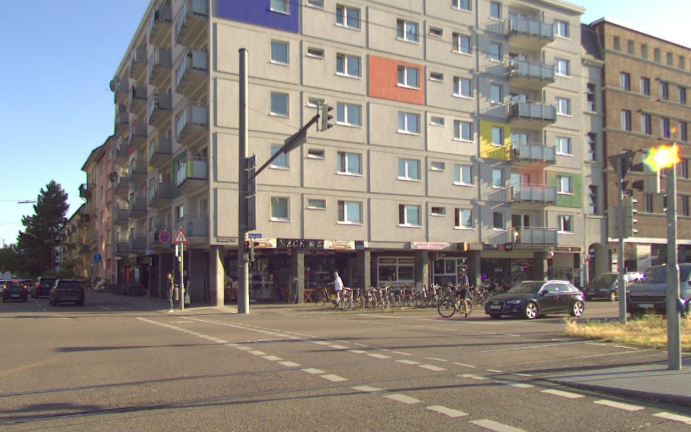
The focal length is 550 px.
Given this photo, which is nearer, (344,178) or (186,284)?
(186,284)

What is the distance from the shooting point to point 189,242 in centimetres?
2615

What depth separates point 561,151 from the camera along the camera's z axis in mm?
42884

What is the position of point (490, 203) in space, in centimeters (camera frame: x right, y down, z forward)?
(948, -77, 3799)

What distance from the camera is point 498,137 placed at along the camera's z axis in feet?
131

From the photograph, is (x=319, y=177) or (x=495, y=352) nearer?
(x=495, y=352)

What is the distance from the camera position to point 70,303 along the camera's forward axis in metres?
29.6

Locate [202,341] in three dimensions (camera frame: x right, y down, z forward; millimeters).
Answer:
(-3255, 2765, 12093)

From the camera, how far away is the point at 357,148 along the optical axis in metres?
32.7

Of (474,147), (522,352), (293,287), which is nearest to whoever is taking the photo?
(522,352)

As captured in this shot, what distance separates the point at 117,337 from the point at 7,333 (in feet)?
11.0

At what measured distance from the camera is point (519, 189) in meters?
40.6

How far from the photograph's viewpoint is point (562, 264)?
43.9 m

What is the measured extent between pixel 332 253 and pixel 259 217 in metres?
6.80

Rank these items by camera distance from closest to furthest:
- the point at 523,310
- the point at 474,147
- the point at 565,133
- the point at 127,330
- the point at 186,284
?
the point at 127,330 < the point at 523,310 < the point at 186,284 < the point at 474,147 < the point at 565,133

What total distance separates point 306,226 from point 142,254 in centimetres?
1720

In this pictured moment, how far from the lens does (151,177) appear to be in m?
38.5

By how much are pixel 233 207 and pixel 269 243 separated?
8.97ft

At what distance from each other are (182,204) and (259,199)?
5.66 metres

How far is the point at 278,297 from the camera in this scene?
3199 cm

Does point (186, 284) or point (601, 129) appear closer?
point (186, 284)

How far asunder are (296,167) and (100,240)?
42.1m

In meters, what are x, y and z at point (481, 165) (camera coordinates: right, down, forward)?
(8.87, -3.19, 37.88)
